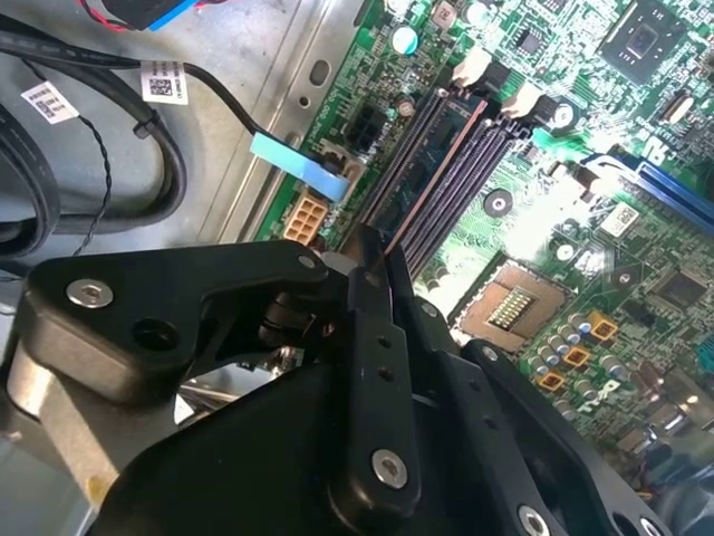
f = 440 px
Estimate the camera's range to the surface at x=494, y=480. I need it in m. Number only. 0.067
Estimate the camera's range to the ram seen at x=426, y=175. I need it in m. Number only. 0.165
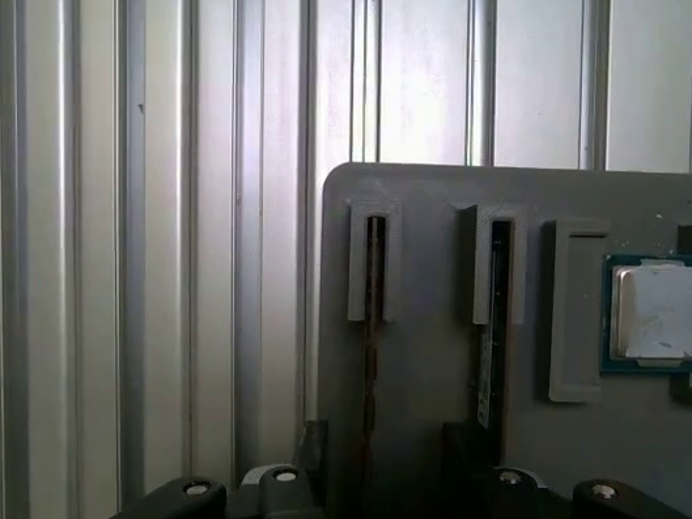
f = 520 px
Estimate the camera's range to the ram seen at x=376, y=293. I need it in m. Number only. 0.152
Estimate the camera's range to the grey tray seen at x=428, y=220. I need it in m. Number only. 0.166
